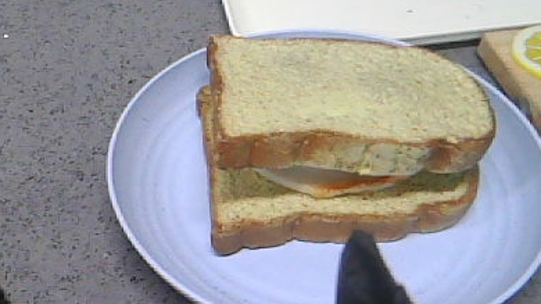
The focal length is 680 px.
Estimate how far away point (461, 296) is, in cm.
31.5
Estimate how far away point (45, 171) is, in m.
0.40
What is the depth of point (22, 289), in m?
0.34
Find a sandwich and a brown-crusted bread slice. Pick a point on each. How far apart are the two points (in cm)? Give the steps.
Sandwich: pixel (333, 138), depth: about 31.2 cm
Brown-crusted bread slice: pixel (346, 104), depth: about 33.6 cm
Gap across the image: about 2.1 cm
Depth gap = 33.6 - 31.2 = 2.4 cm
Straight-line distance = sqrt(gap across the image^2 + depth gap^2) = sqrt(2.1^2 + 2.4^2) = 3.2 cm
